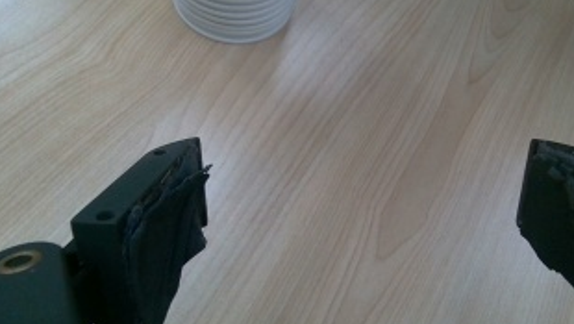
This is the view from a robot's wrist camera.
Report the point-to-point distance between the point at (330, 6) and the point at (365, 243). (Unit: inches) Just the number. 5.9
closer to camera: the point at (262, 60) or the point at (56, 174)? point at (56, 174)
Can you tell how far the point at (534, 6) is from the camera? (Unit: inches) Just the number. 10.7
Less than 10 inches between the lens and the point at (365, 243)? Yep.
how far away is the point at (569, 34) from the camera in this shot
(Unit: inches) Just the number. 10.5
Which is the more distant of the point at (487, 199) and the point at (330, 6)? point at (330, 6)
